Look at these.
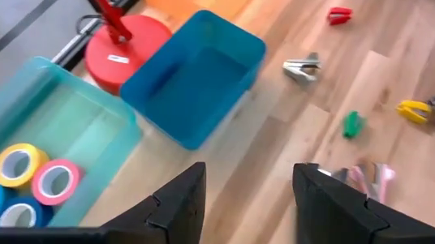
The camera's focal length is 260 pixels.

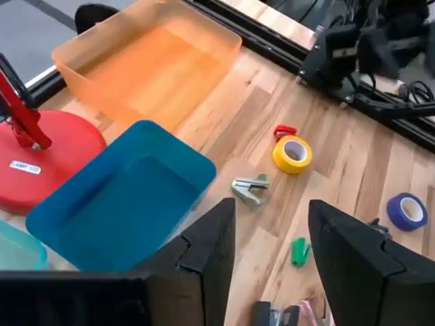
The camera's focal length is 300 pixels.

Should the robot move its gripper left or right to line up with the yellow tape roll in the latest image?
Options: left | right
right
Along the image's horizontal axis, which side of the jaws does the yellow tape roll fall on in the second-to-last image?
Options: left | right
left
